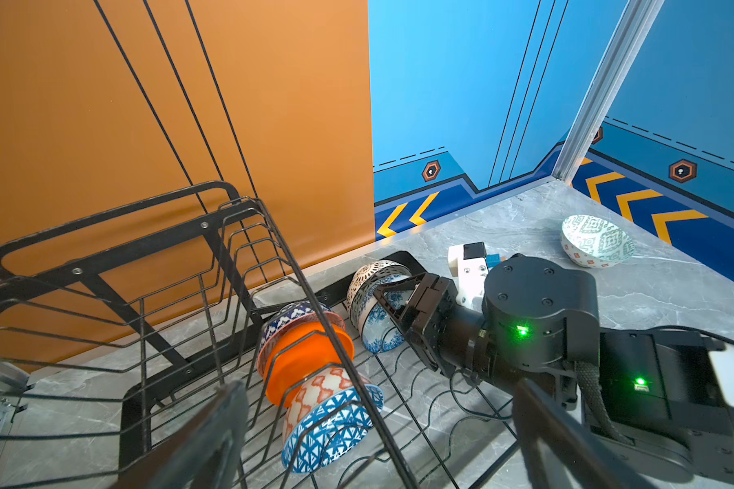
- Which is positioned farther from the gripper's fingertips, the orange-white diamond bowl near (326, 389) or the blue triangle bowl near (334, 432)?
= blue triangle bowl
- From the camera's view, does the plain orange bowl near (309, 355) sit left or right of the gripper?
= left
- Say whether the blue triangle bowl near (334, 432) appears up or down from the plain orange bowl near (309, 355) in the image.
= down
